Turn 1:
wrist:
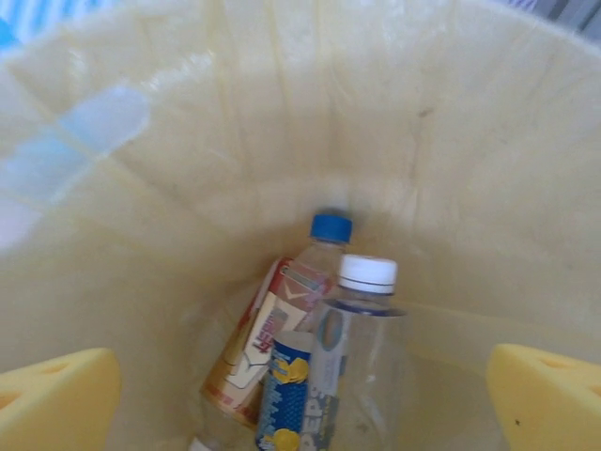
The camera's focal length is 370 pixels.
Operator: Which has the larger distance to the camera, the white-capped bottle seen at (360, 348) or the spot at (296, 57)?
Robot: the white-capped bottle seen at (360, 348)
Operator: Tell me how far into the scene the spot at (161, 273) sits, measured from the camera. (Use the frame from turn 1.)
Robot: The spot at (161, 273) sits about 24.7cm away.
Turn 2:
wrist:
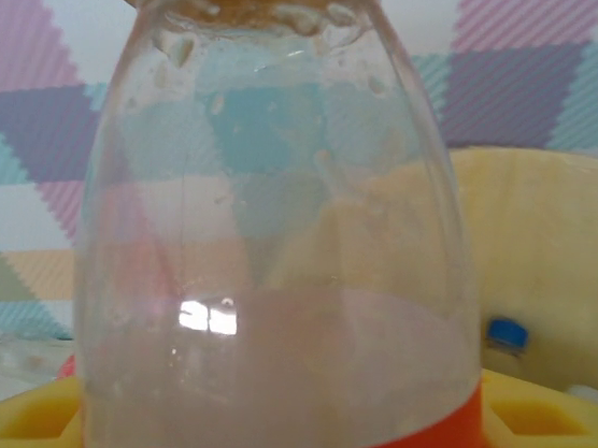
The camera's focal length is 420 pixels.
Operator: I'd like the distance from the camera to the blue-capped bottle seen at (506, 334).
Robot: It's about 35.4cm away.
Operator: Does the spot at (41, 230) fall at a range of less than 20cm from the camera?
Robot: No.
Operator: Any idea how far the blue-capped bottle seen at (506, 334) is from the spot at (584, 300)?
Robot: Just about 6.5cm.
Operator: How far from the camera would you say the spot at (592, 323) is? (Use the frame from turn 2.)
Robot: Depth: 32.0cm.
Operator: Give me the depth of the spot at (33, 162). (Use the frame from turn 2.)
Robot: Looks like 35.1cm.
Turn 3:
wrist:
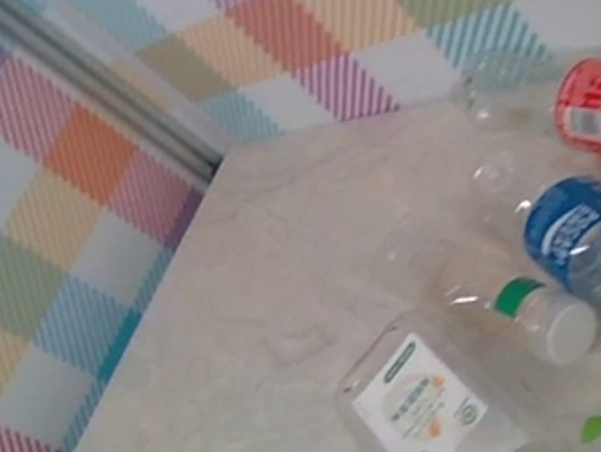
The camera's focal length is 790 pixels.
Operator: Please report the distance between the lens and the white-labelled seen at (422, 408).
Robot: The white-labelled seen at (422, 408) sits about 45.7cm away.
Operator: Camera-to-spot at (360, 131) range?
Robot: Roughly 77.0cm.
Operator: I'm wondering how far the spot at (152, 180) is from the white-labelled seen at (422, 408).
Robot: ~59.8cm
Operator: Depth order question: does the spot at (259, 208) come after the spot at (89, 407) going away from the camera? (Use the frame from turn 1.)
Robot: Yes.
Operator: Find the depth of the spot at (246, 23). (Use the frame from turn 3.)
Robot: Estimated at 73.0cm.
